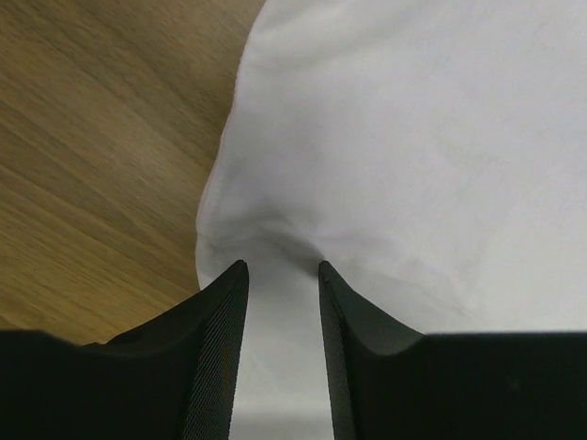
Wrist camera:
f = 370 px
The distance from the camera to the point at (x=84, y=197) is 144mm.
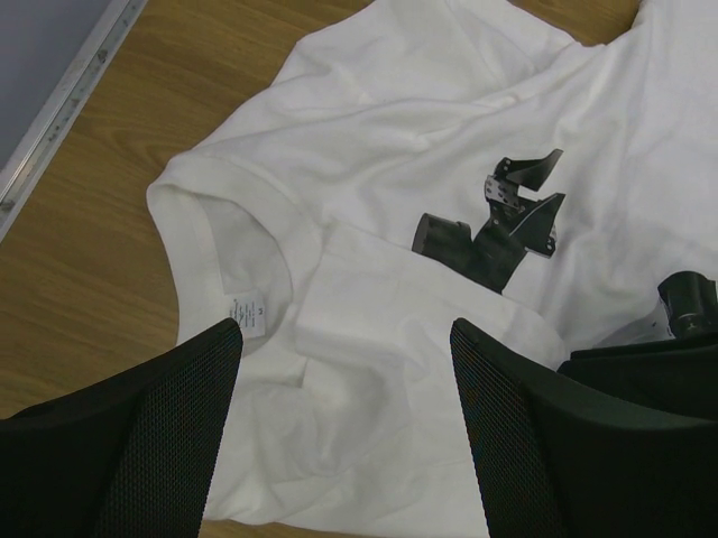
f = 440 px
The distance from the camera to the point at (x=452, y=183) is 309mm.
